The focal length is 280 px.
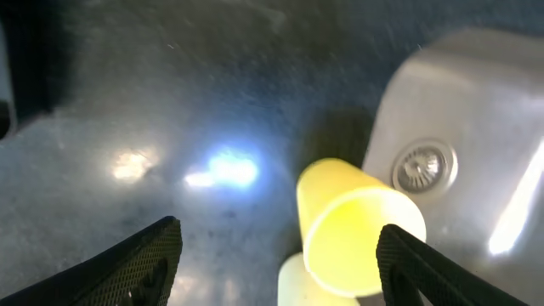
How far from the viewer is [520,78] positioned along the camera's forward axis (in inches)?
9.56

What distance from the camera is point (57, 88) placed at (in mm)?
197

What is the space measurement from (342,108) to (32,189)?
0.259m

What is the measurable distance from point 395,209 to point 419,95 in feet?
0.365

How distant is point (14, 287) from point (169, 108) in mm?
217

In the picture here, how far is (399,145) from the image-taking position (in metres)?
0.248

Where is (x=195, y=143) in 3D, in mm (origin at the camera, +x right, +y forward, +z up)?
(-57, 221, 8)

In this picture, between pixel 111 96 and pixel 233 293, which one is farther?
pixel 233 293

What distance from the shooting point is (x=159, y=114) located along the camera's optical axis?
211 mm

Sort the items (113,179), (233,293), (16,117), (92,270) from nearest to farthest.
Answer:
(92,270), (16,117), (113,179), (233,293)

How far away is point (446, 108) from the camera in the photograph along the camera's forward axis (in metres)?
0.243

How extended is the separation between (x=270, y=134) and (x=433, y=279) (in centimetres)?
17.5

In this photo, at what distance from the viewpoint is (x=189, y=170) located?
0.227m

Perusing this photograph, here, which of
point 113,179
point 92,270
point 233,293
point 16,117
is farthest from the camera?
point 233,293

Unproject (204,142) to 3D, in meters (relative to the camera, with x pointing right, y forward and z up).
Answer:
(-0.050, 0.222, 0.009)

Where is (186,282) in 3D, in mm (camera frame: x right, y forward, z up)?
(-75, 259, -122)

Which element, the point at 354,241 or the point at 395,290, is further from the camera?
the point at 354,241

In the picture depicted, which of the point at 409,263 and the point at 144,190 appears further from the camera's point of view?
the point at 144,190

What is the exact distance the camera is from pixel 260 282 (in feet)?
0.883

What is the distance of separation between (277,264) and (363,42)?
211 mm

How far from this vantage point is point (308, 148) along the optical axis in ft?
0.769

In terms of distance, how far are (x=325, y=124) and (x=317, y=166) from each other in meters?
0.036

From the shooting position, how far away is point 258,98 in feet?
0.714
